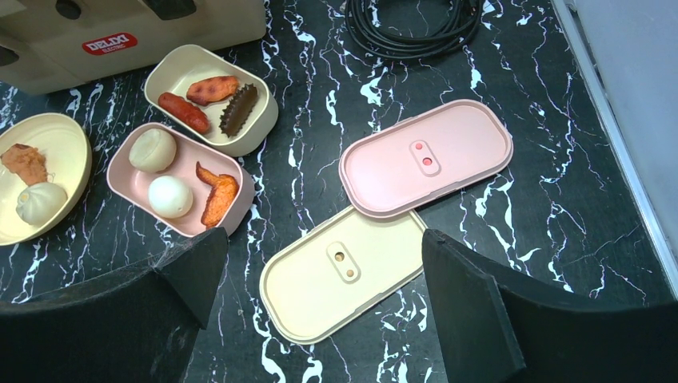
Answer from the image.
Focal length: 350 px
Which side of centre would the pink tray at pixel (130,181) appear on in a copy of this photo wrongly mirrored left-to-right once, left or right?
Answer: Right
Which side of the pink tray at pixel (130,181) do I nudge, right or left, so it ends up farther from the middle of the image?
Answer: Right
